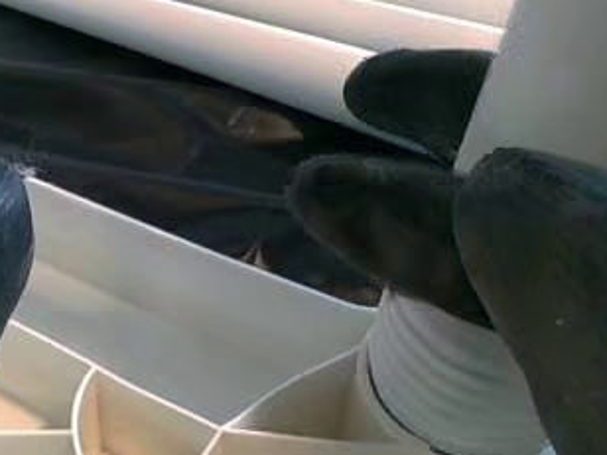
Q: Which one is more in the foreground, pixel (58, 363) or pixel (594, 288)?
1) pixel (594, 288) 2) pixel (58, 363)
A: 1
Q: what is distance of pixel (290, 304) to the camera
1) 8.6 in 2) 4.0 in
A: 1
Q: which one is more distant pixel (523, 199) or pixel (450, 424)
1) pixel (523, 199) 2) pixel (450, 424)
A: 2
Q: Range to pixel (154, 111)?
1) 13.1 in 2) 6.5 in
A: 1
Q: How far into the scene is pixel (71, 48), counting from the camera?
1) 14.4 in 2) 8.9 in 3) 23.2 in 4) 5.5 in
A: 1
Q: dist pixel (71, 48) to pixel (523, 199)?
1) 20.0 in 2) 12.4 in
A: 2
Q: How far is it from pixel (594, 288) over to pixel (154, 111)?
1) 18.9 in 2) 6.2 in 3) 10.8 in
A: 3
